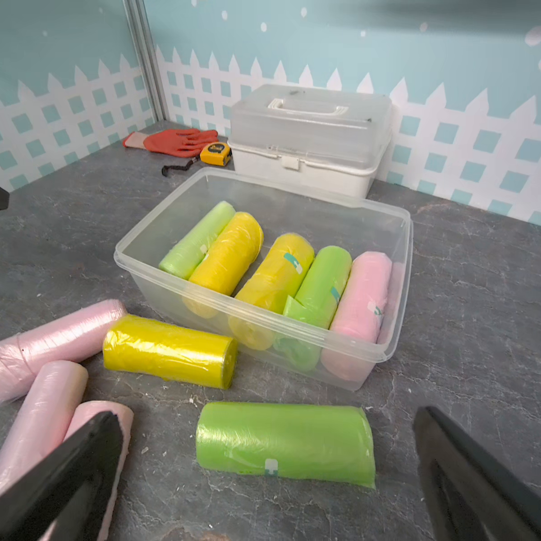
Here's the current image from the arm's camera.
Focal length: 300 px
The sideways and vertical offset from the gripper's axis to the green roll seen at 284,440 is 1.5 cm right and 14.1 cm down.
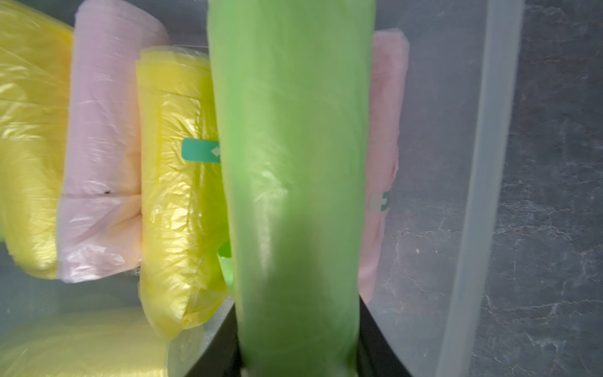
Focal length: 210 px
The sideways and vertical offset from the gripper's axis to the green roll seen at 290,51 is 0.2 cm left and 9.2 cm up.
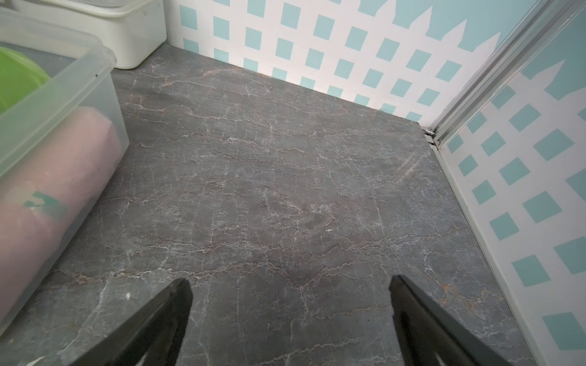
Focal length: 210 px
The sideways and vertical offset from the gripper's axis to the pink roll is 16.0 cm left and 2.5 cm up.
